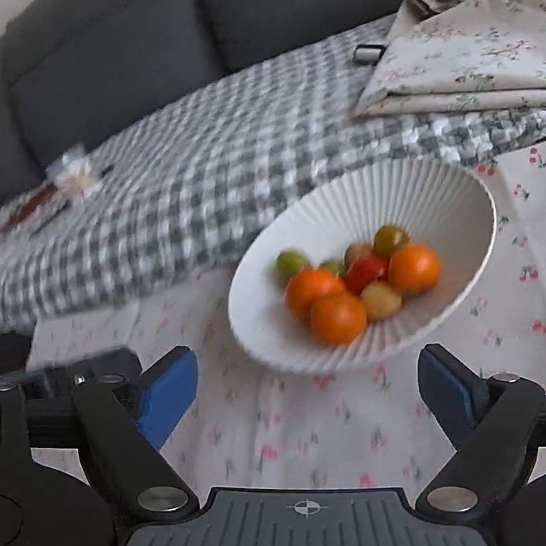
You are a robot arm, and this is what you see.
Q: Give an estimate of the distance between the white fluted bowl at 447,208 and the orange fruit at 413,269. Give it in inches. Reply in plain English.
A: 3.2 inches
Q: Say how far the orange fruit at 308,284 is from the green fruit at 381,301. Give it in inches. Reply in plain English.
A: My estimate is 2.1 inches.
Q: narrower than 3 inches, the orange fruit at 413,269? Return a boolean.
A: true
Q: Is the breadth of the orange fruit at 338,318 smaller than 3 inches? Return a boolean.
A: true
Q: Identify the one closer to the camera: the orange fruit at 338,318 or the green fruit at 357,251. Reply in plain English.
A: Going with the orange fruit.
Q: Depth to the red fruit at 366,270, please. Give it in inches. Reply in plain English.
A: 13.9 inches or so.
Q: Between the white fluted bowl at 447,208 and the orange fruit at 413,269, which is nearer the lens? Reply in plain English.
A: I'd say the orange fruit.
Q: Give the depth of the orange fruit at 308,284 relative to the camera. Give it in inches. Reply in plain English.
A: 13.5 inches from the camera.
